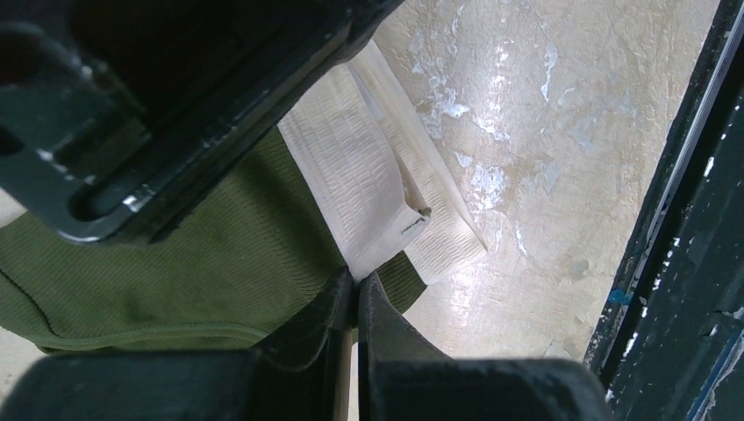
Please estimate how far the garment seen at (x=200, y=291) lies ahead of the gripper tips along its pointing axis. I need it in mm. Digits only.
27
So if I just push forward from here, do I pass within 50 millimetres of the garment?
no
